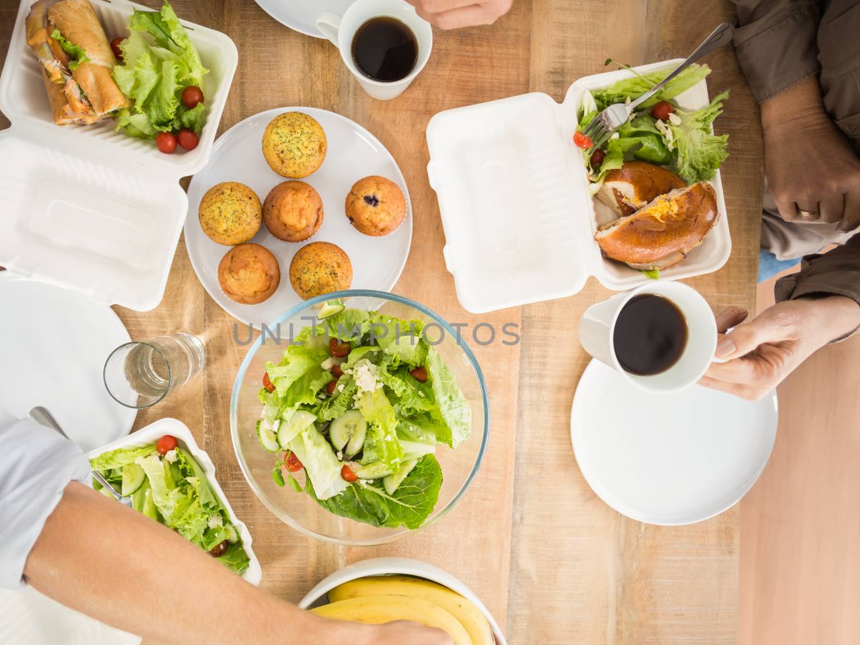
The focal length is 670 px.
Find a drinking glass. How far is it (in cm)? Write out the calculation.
Location: (152, 367)
Edges: (105, 387), (203, 347)
Size in the image = sqrt((203 - 105)^2 + (387 - 347)^2) = 106 px
Physical size: about 10.4 cm
Depth = focal length * physical size / size in the image = 670 * 10.4 / 106 = 65.7 cm
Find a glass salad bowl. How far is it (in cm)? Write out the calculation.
Location: (362, 383)
Edges: (233, 447), (486, 389)
Size in the image = sqrt((486 - 233)^2 + (447 - 389)^2) = 260 px
Physical size: about 23.2 cm
Depth = focal length * physical size / size in the image = 670 * 23.2 / 260 = 59.8 cm
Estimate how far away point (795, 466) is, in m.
0.934
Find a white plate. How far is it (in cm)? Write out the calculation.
Location: (330, 188)
Edges: (185, 223), (407, 195)
Size in the image = sqrt((407 - 185)^2 + (223 - 195)^2) = 224 px
Physical size: about 22.3 cm
Depth = focal length * physical size / size in the image = 670 * 22.3 / 224 = 66.7 cm
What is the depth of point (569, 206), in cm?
65.6
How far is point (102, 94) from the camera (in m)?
0.605
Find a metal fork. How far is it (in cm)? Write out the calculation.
Location: (626, 110)
Edges: (588, 148), (731, 27)
Size in the image = sqrt((731 - 588)^2 + (148 - 27)^2) = 187 px
Physical size: about 17.4 cm
Depth = focal length * physical size / size in the image = 670 * 17.4 / 187 = 62.3 cm
